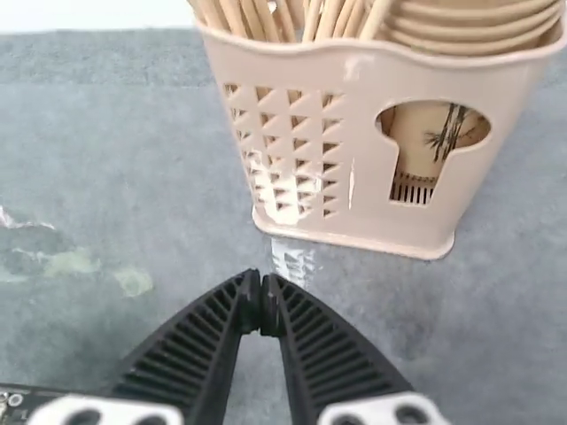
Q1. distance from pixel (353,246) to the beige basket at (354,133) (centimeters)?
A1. It comes to 10.9 cm.

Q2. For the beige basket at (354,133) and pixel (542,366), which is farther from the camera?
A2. I think pixel (542,366).

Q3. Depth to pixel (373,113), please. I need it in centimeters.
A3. Around 17.2 cm.

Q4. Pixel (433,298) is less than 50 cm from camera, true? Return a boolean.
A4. true

